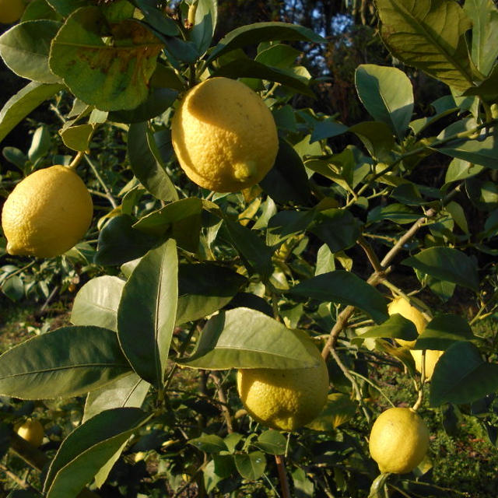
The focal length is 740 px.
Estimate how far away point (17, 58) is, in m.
0.485
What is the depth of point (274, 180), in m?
0.585
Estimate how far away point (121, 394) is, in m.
0.508
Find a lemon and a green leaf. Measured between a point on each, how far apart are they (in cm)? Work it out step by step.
Lemon: pixel (224, 135), depth: about 47.6 cm
Green leaf: pixel (150, 312), depth: about 48.4 cm
Gap in the image plane: about 12.5 cm
Depth gap = 48.4 - 47.6 = 0.8 cm
Total distance = sqrt(gap in the image plane^2 + depth gap^2) = sqrt(12.5^2 + 0.8^2) = 12.5 cm
